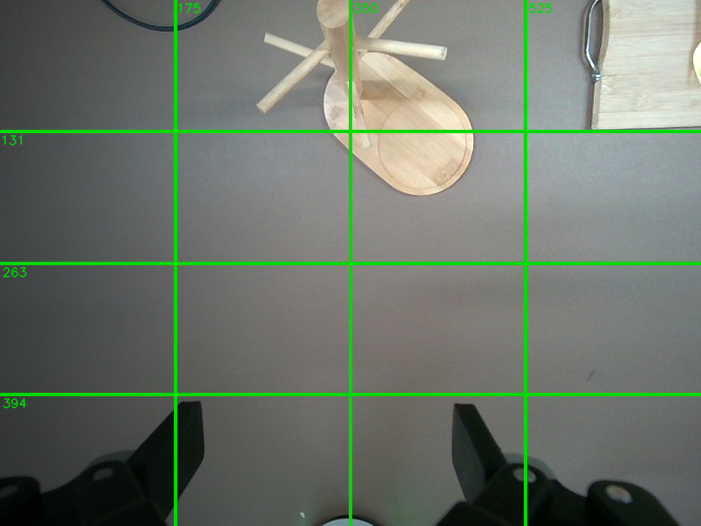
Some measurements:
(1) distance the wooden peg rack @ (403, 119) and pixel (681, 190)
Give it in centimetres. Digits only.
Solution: 39.7
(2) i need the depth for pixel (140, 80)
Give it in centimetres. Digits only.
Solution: 58.1
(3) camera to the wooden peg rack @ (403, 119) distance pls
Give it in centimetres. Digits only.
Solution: 56.8
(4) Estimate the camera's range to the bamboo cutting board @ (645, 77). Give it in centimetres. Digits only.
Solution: 54.0
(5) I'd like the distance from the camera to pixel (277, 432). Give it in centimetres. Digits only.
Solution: 68.5
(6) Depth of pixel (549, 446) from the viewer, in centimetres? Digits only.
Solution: 67.1
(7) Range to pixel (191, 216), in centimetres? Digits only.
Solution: 61.6
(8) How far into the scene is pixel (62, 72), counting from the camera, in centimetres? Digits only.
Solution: 58.2
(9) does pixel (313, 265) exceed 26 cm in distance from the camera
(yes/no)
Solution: Yes
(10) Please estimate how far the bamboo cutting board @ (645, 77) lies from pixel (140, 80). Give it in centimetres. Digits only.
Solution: 67.0
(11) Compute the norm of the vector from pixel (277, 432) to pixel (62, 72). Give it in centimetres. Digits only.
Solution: 61.2
